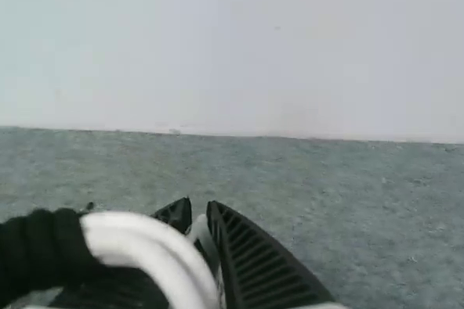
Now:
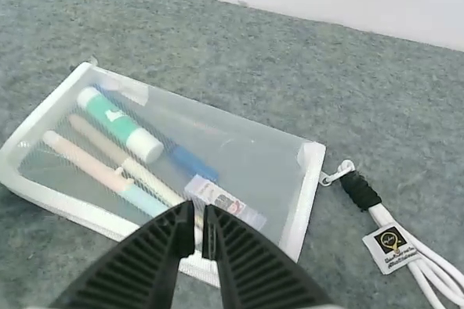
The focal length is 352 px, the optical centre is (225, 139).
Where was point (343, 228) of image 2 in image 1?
out of view
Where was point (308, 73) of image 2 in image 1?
[255, 200]
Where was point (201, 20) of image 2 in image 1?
[135, 160]
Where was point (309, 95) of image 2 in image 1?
hidden
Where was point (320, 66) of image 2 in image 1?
[267, 187]
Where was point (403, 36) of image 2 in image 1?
[345, 136]
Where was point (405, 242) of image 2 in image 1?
out of view
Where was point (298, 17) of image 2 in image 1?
[236, 135]
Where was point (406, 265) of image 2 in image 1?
out of view
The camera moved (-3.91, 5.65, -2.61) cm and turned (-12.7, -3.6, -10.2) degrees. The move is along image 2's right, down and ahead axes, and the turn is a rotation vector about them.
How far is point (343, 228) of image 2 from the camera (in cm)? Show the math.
In image 1: out of view, so can't triangulate
Estimated depth ≈ 26.3 cm
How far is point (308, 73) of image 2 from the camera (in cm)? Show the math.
In image 1: (255, 200)
Lens distortion: small
Corrected for the turn = (255, 200) rotated by (12.7, 3.6, 10.2) degrees = (272, 128)
Parallax in y = 128 − 73 = 55 px
Pixels from centre = 128 − 139 = -11 px
Depth = (focal length × move down − pixels from centre × move ahead) ÷ parallax = (352 × 5.65 − (-11) × (-2.61)) ÷ 55 = (1988.8 − 28.71) ÷ 55 = 1960.09 ÷ 55 = 35.6 cm
